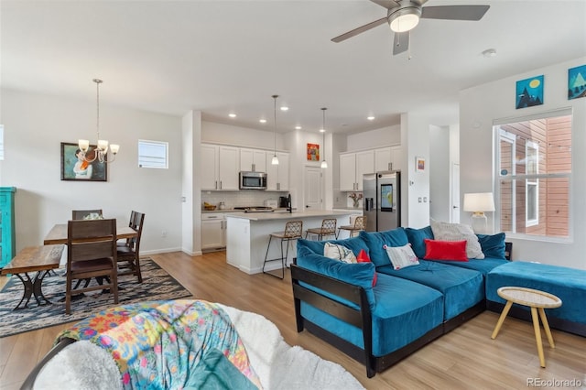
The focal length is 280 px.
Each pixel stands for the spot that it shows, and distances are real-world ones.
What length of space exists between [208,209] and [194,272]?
7.07 feet

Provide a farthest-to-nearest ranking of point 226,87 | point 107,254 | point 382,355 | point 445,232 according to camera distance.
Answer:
point 226,87 → point 445,232 → point 107,254 → point 382,355

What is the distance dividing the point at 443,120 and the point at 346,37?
17.4 ft

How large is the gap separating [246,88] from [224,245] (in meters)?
3.48

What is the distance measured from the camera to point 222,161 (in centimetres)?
661

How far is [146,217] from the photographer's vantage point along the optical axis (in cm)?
584

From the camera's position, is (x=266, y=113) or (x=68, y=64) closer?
(x=68, y=64)

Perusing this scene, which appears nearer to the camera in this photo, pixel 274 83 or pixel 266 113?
pixel 274 83

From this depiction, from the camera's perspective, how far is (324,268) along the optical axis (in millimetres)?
2363

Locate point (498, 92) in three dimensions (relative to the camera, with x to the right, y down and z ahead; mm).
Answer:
(3130, -1569, 4328)

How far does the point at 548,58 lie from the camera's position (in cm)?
359

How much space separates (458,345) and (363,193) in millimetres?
4920

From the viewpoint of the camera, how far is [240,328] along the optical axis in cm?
155

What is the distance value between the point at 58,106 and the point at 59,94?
26 cm

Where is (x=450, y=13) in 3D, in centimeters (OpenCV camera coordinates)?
(122, -142, 222)

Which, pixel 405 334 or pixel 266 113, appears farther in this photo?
pixel 266 113

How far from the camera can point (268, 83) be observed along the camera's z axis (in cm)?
445

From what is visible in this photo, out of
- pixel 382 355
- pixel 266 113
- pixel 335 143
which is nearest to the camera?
pixel 382 355

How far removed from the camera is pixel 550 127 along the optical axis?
3.90m

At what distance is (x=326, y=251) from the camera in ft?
8.97

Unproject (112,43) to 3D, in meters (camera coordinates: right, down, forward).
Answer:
(-2.03, -1.70, 3.20)

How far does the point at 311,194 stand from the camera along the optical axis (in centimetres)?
786

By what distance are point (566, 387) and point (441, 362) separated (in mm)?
738
